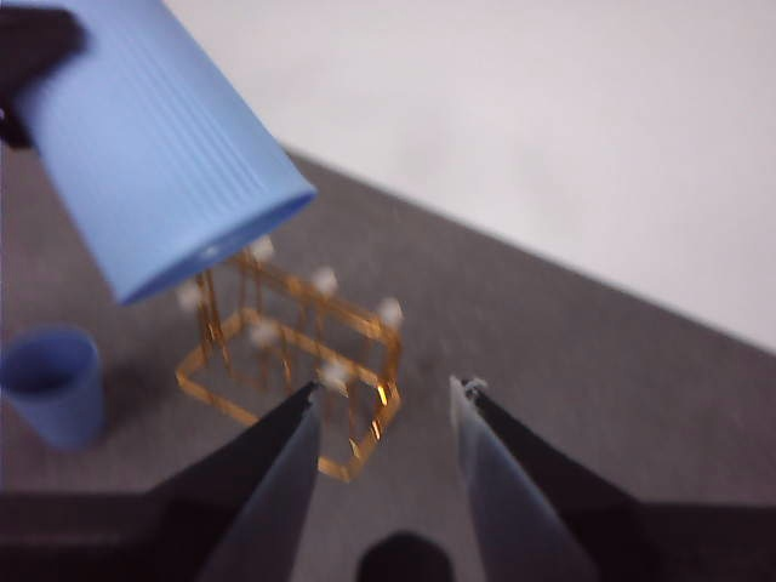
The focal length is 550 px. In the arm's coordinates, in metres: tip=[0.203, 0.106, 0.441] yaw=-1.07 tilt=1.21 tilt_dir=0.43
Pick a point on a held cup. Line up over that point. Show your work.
Held cup: at (159, 146)
Where the gripper would land: below the image
Offset right in the image ≈ -0.092 m
Offset up in the image ≈ 0.112 m
Image right, in the arm's axes = (cos(yaw), sin(yaw)) = (cos(-1.07), sin(-1.07)) = (0.480, -0.877)
Image up, in the arm's axes = (-sin(yaw), cos(yaw)) = (0.877, 0.480)
Move = offset right × image right + offset up × image up = -0.092 × (0.480, -0.877) + 0.112 × (0.877, 0.480) = (0.054, 0.134) m
New position = tip + move = (0.203, 0.106) + (0.054, 0.134) = (0.257, 0.240) m
Distance to move = √(0.054² + 0.134²) = 0.144 m
Lined up before moving (within 0.02 m)? 0.144 ≥ 0.02, so no
